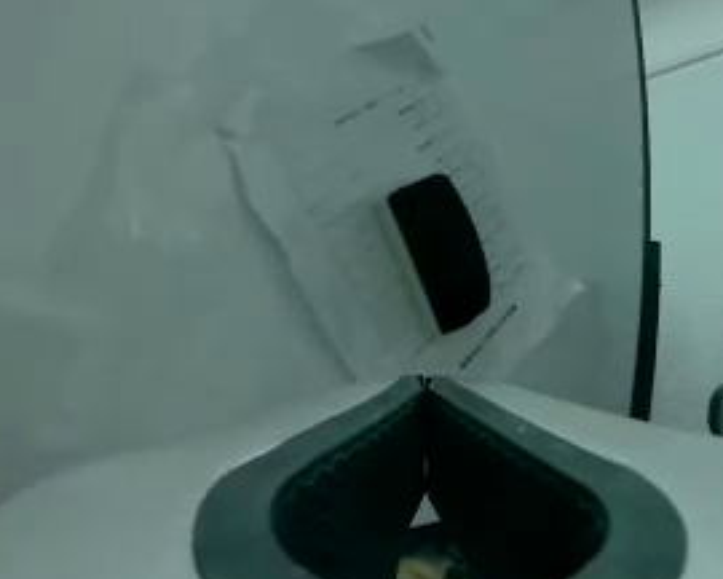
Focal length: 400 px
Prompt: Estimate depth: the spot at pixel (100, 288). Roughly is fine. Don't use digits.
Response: nine inches

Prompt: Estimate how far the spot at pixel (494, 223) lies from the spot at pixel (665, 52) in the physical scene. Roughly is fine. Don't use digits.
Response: eighty-one inches

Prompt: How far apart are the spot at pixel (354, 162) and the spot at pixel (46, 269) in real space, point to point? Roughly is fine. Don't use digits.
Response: eight inches

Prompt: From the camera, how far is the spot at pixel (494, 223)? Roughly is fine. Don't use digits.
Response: fourteen inches

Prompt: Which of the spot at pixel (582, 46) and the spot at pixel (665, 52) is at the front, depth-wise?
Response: the spot at pixel (582, 46)

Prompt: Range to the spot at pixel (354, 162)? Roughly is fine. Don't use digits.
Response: eleven inches

